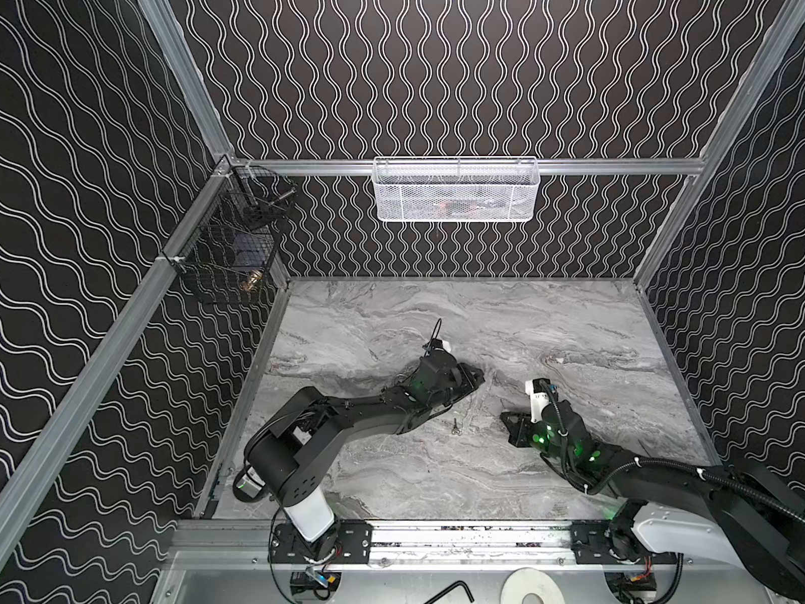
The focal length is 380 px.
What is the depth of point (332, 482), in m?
0.839
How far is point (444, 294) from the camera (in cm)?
119.0
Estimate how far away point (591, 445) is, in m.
0.690
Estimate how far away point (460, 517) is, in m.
0.795
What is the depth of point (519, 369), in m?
1.024
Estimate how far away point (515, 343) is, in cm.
107.7
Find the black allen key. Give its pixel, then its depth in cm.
(461, 583), 71.4 cm
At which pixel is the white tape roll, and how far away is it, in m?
(525, 581), 0.714 m
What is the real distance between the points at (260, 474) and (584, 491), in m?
0.508
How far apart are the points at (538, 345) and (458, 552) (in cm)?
56.1
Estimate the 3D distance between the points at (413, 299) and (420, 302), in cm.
2.4
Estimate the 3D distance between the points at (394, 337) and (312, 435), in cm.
57.7
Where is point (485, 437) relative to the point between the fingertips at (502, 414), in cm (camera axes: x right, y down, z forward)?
-3.5, 6.3, 3.7
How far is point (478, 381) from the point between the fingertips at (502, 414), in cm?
10.1
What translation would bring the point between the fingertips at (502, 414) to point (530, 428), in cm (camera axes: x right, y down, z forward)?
4.2, 0.3, -9.9
